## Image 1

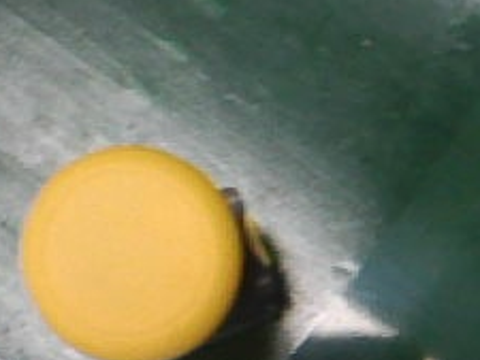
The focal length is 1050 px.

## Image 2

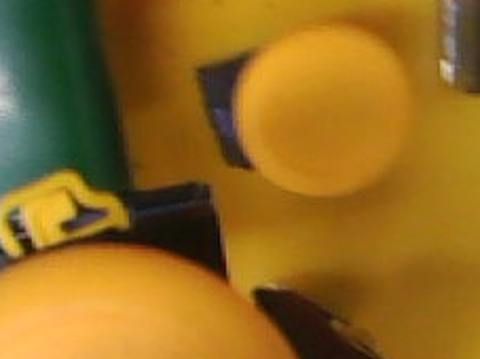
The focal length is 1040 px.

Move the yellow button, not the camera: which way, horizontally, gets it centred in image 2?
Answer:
left
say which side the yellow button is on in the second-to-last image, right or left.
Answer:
left
